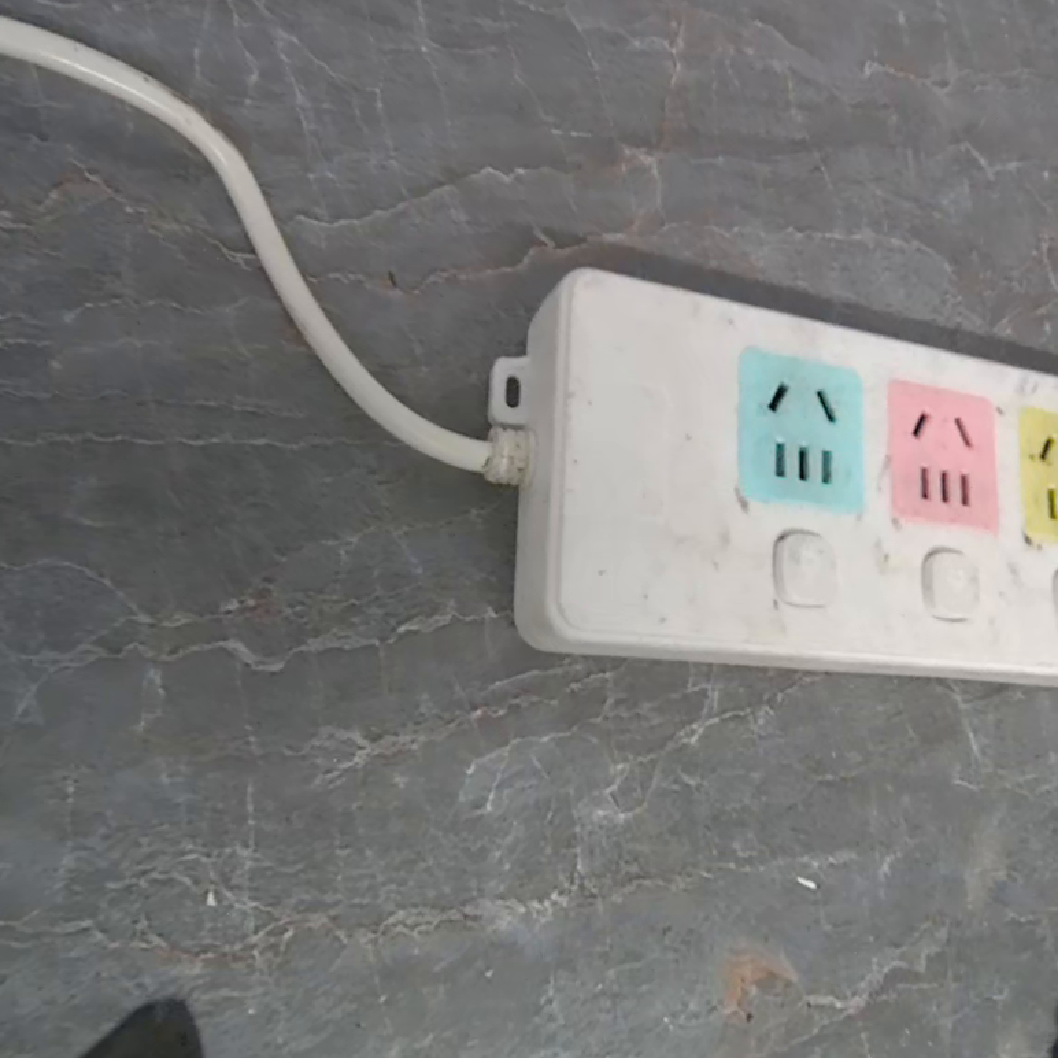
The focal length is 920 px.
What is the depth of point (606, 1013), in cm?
20.5
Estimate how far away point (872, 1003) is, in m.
0.23
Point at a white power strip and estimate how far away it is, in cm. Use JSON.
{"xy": [805, 495], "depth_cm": 21.5}
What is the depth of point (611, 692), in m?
0.22
